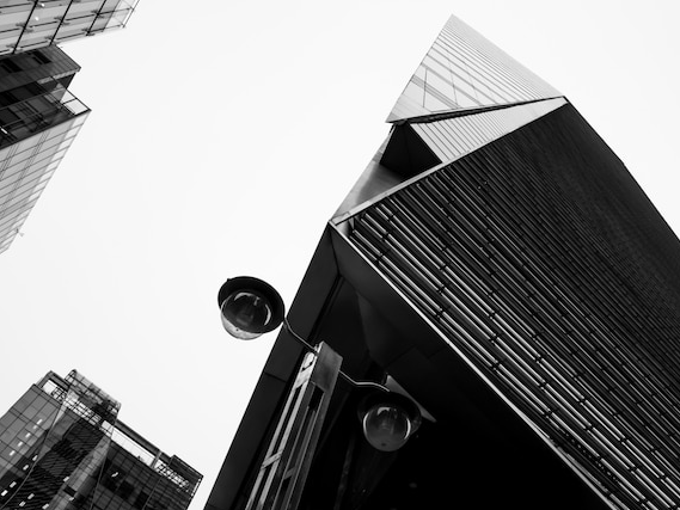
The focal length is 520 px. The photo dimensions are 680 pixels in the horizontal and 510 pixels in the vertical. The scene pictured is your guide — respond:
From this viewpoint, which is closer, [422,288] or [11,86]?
[422,288]

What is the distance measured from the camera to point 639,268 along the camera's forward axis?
19.8 meters

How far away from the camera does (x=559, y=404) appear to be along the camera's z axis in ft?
25.8

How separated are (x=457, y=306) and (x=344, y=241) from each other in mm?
2134

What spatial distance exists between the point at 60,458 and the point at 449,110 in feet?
172

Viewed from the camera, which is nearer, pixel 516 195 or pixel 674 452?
pixel 674 452

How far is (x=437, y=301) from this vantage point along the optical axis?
7.38 metres

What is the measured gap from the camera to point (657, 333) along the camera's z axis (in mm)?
14993

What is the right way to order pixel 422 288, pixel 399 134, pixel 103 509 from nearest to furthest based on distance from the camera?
1. pixel 422 288
2. pixel 399 134
3. pixel 103 509

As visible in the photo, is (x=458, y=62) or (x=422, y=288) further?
(x=458, y=62)

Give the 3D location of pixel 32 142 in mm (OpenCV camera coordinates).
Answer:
(-14802, -5413, 25101)

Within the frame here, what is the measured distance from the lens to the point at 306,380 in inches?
148

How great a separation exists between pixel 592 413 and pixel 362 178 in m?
6.02

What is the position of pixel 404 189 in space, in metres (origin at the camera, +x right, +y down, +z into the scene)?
(1.12, -1.13, 8.95)

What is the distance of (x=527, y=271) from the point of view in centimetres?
1067

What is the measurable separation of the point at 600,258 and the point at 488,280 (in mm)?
9055

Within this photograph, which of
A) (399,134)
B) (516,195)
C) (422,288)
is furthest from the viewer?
(516,195)

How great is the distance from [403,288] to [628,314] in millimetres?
10039

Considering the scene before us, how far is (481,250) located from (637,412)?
13.8 ft

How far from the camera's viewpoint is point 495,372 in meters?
7.18

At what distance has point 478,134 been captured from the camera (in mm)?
15851

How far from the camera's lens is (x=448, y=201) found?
9.90m

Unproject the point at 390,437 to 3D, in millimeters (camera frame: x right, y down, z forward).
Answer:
(423, 1536, 4322)
